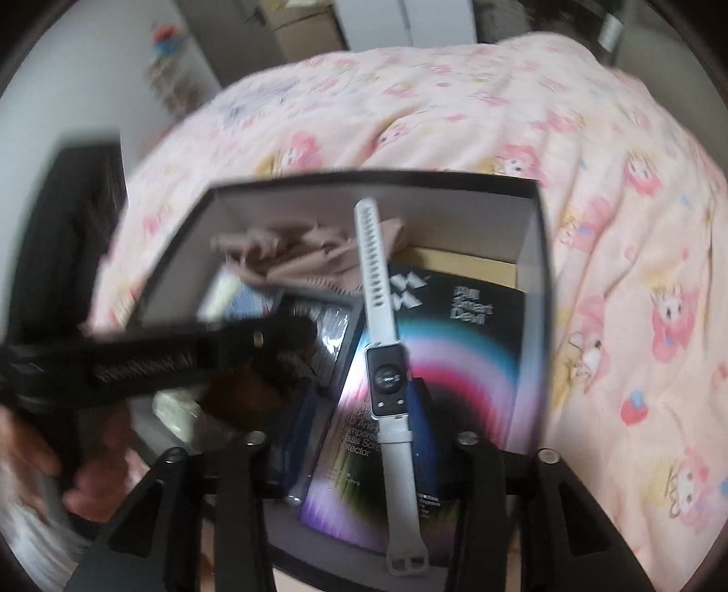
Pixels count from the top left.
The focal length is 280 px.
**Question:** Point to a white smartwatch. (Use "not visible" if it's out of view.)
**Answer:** (387, 378)

